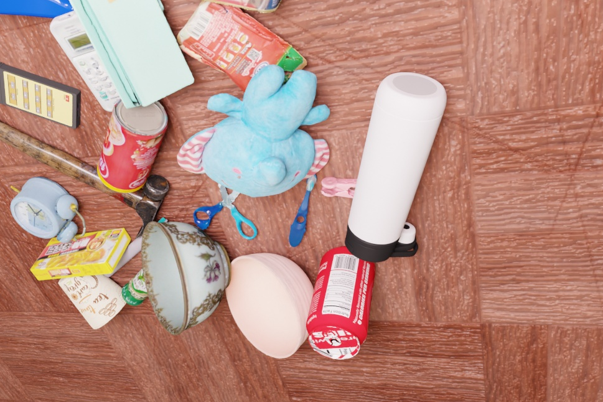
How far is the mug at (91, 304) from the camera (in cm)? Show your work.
Edges: (62, 278), (100, 327)
Actual span across the view: about 10.6 cm
Apparent span = sqrt((100 - 62)^2 + (327 - 278)^2) = 62 px
Focal length: about 570 px
Depth = focal length * actual span / apparent span = 570 * 10.6 / 62 = 97.5 cm
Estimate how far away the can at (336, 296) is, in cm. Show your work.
Edges: (346, 247), (324, 356)
Actual span across the view: about 14.3 cm
Apparent span = sqrt((346 - 324)^2 + (356 - 247)^2) = 111 px
Depth = focal length * actual span / apparent span = 570 * 14.3 / 111 = 73.4 cm
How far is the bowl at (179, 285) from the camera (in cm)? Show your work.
Edges: (177, 222), (177, 334)
Actual span across the view: about 16.0 cm
Apparent span = 334 - 222 = 112 px
Depth = focal length * actual span / apparent span = 570 * 16.0 / 112 = 81.4 cm
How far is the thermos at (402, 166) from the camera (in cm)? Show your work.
Edges: (415, 73), (376, 261)
Actual span across the view: about 21.7 cm
Apparent span = sqrt((415 - 376)^2 + (261 - 73)^2) = 192 px
Depth = focal length * actual span / apparent span = 570 * 21.7 / 192 = 64.4 cm
